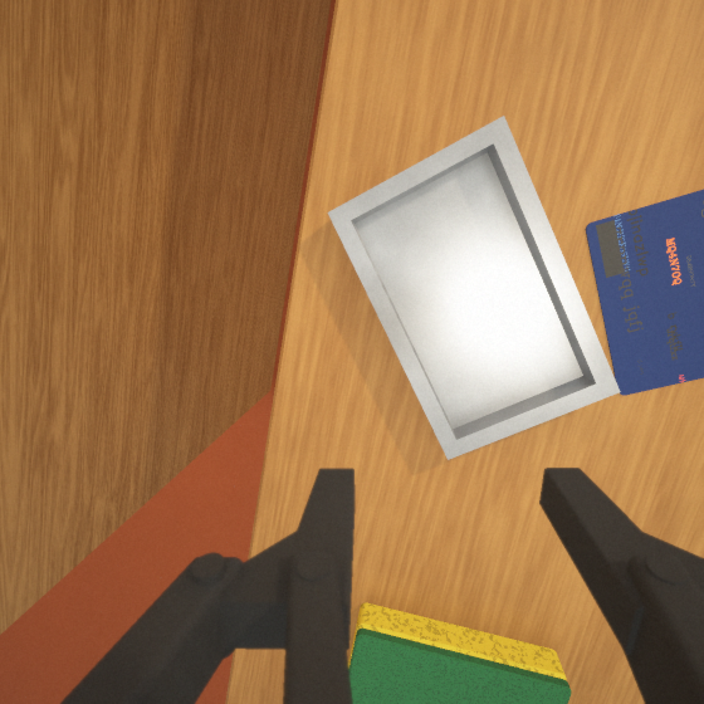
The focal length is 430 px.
Query: How far is the card at (653, 292) from me, looking through this camera?
Options: 9.3cm | 20.0cm
Result: 20.0cm
Query: I'd like to know the distance between point (333, 333) and the sponge at (446, 664).
Options: 18.5cm | 32.6cm
Result: 18.5cm
Query: depth of the tray at (475, 292)
Options: 20.8cm | 9.9cm | 43.6cm | 91.4cm
Result: 20.8cm
Query: whats closer to the camera point (656, 99) or the sponge at (446, 664)
Options: point (656, 99) | the sponge at (446, 664)
Result: point (656, 99)
